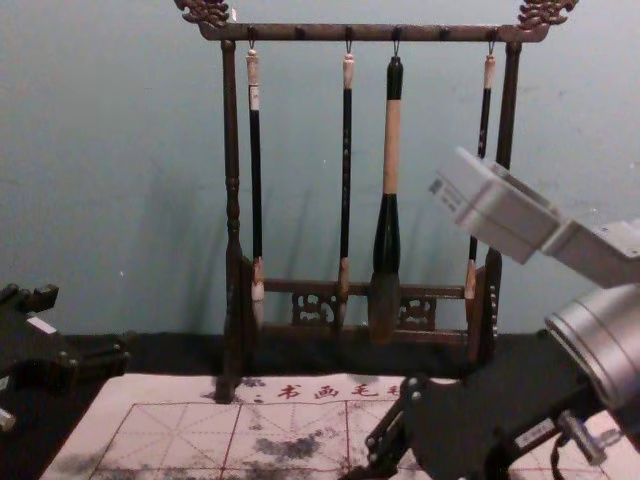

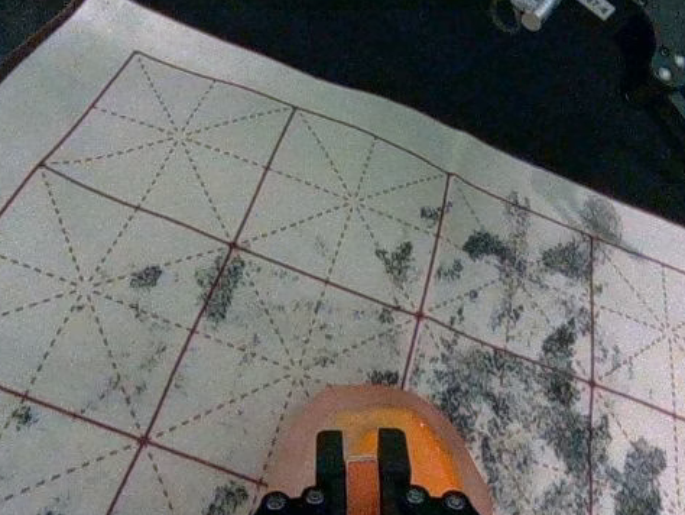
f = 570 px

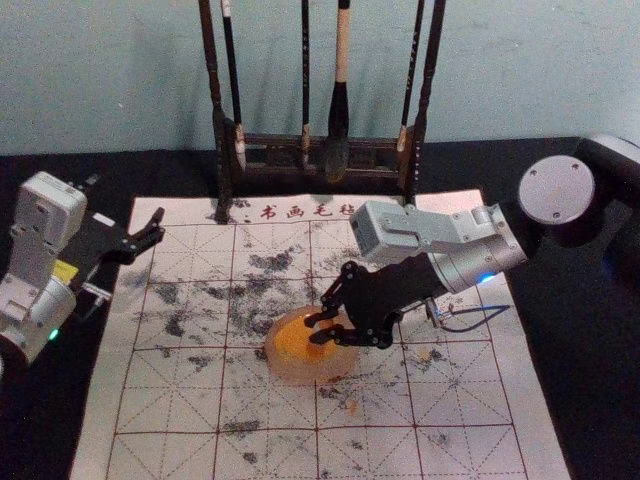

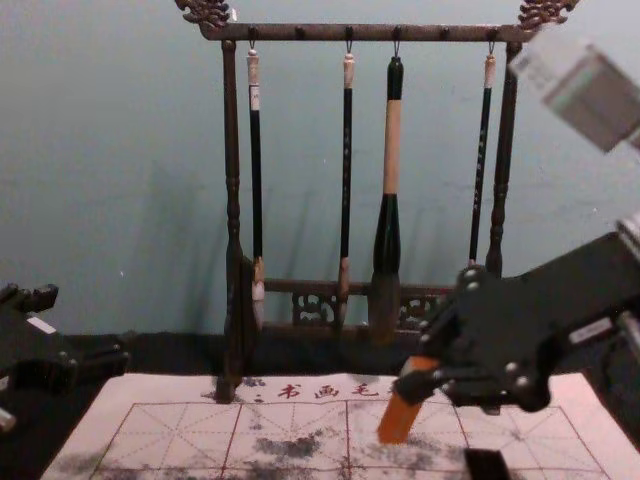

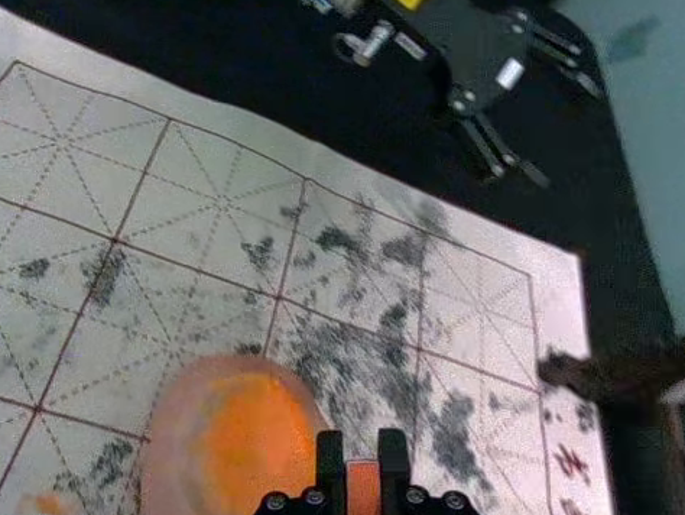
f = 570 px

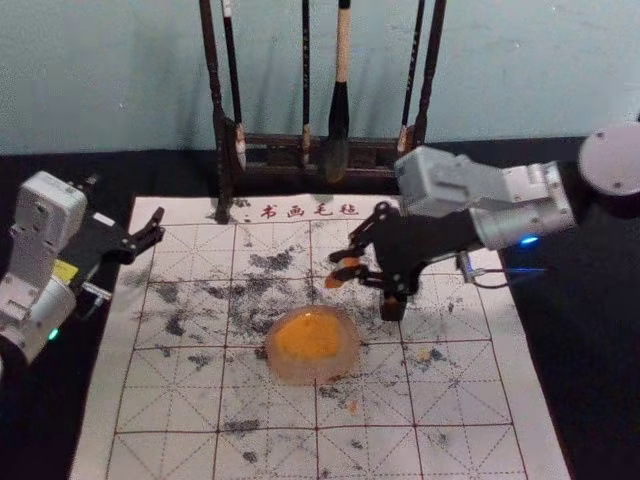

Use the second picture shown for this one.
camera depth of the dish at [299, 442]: 22.9 cm
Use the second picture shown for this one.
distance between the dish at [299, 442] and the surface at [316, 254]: 9.8 cm
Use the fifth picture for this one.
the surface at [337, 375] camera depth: 33.5 cm
